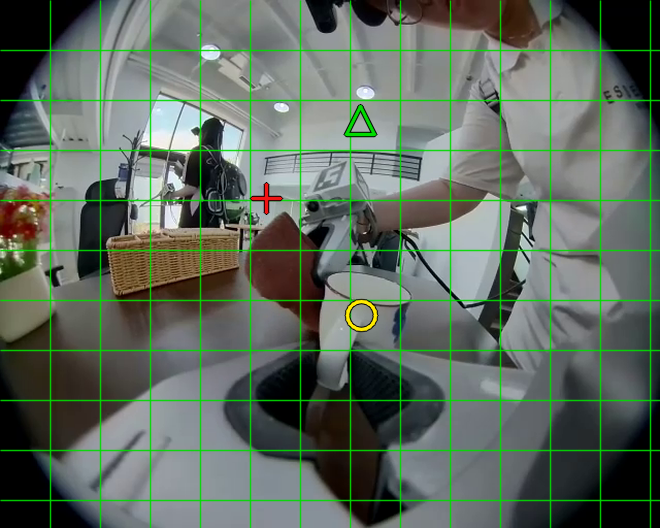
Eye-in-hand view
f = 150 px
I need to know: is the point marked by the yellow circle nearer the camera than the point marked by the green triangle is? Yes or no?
Yes
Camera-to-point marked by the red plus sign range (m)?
About 6.45 meters
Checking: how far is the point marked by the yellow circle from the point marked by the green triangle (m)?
About 6.55 meters
